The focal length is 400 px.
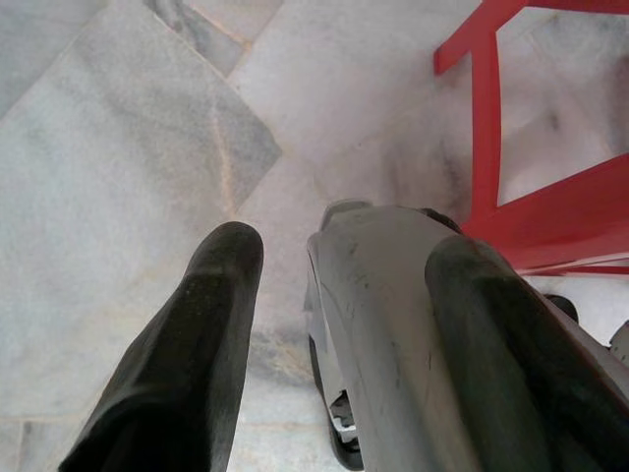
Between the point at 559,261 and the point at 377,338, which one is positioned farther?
the point at 559,261

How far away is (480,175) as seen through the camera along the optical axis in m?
0.44

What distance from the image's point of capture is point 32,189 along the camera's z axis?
1.773 ft

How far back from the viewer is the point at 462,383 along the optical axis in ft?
0.26

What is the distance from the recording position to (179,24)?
0.56 metres

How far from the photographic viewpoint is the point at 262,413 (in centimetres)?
52.3

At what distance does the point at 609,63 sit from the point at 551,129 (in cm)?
14.0

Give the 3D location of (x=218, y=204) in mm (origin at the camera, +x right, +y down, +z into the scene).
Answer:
(-134, -44, 547)

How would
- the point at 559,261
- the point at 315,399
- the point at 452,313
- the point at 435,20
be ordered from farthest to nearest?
the point at 435,20 > the point at 315,399 > the point at 559,261 > the point at 452,313

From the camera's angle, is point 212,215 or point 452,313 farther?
point 212,215

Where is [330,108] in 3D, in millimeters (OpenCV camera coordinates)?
(19, -180, 563)

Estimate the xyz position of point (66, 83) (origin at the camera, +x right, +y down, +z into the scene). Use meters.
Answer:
(-0.349, -0.214, 0.554)

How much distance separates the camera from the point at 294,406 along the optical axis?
1.723 feet

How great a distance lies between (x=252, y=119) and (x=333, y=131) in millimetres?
115

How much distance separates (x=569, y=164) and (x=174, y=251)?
0.57 metres

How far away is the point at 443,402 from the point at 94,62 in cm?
64.6

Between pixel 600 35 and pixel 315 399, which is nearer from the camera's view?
pixel 315 399

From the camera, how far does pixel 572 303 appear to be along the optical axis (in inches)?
21.60

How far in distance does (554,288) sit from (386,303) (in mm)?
546

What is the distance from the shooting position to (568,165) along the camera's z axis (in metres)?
0.57

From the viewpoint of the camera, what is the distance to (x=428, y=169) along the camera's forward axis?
1.844 ft

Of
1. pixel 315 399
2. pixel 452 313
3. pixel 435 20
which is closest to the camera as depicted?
pixel 452 313

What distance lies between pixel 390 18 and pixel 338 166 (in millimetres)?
234
